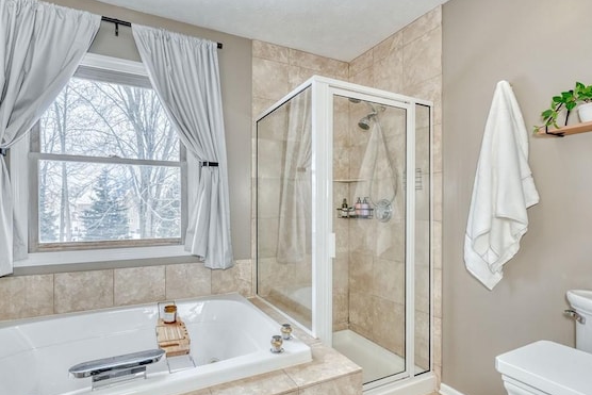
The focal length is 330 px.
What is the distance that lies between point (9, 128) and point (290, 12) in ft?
6.11

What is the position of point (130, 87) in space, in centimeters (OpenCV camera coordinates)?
(-115, -76, 226)

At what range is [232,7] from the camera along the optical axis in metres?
2.22

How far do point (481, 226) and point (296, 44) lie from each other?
197 cm

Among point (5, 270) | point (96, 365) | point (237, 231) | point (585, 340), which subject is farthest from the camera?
point (237, 231)

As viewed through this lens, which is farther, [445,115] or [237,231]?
[237,231]

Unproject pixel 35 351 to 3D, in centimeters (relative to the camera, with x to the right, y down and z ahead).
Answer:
(-145, 86, 174)

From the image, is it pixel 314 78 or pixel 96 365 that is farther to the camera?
pixel 314 78

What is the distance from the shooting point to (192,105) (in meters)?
2.31

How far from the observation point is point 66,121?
2062 mm

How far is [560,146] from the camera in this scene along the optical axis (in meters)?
1.58

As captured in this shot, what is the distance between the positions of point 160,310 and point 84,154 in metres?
1.13

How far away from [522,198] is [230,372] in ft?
5.23

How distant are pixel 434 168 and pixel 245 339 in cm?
166

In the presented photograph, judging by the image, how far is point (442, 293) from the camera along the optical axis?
213 cm

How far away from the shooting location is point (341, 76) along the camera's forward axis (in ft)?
9.97

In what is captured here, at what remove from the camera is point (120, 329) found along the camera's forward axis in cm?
198

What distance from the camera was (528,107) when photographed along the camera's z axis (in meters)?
1.72

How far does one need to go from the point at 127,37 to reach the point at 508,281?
280 centimetres

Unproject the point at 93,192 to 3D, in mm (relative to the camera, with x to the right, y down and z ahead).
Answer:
(-1336, -33, 2105)

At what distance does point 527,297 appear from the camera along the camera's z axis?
1.69m

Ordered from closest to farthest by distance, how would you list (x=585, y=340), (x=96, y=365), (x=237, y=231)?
(x=96, y=365)
(x=585, y=340)
(x=237, y=231)
